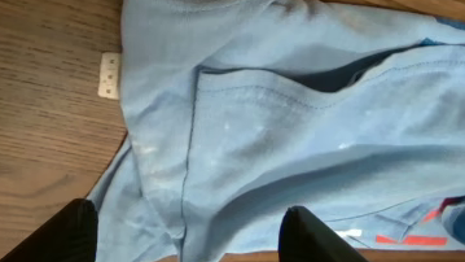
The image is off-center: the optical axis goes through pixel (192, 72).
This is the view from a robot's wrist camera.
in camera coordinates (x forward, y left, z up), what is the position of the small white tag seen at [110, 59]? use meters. (0.211, 0.040, 0.007)
